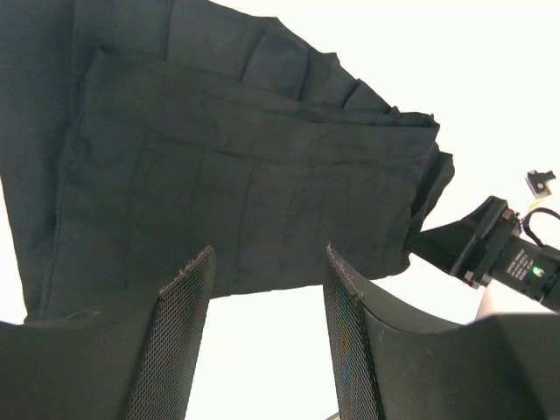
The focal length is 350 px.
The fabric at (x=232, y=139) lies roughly 12.7 cm from the fingertips.
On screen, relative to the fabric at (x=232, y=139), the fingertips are lower.
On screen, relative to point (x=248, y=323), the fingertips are higher.
